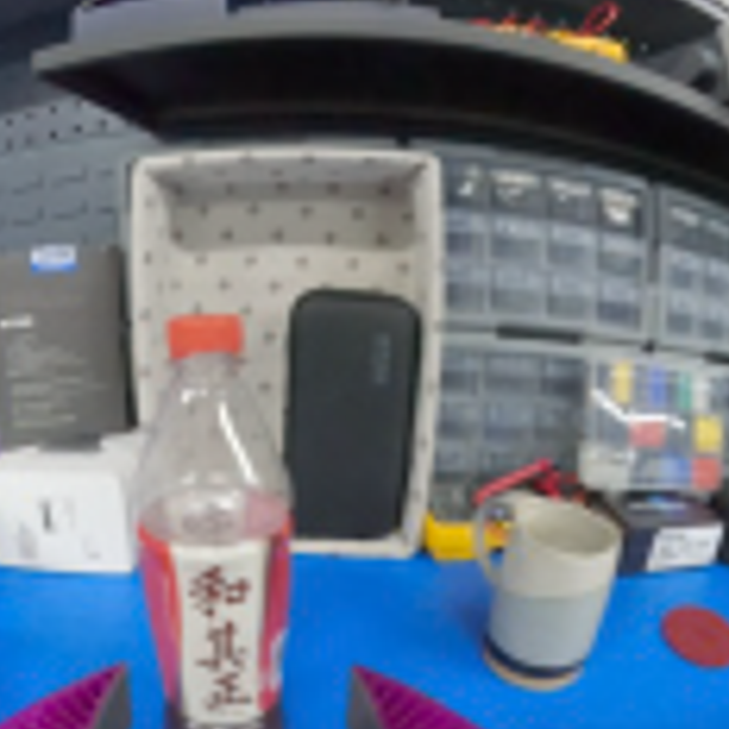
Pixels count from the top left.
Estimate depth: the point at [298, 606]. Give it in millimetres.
385 millimetres

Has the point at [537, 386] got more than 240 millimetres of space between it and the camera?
yes

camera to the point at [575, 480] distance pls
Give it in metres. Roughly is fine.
0.52 metres

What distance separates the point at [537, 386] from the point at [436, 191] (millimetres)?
234 millimetres

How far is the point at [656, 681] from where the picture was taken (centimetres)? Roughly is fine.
30 centimetres

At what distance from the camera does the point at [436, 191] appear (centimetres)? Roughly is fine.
42 centimetres

